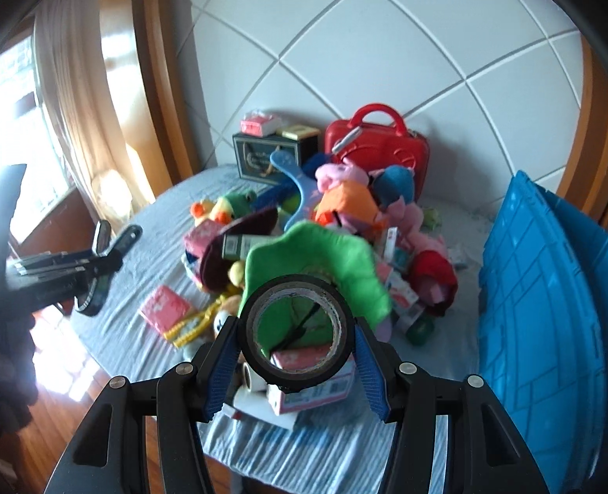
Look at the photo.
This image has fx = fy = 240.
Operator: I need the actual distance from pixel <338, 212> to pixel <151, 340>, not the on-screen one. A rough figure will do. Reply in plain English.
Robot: About 47 cm apart.
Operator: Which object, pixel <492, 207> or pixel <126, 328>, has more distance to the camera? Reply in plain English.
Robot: It would be pixel <492, 207>.
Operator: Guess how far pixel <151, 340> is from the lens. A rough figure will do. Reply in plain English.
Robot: It's about 41 cm away.
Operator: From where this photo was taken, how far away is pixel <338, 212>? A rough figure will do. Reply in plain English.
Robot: Roughly 44 cm.
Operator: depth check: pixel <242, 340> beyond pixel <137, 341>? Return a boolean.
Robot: False
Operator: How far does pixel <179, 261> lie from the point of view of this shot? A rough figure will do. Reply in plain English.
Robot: Somewhere near 57 cm.
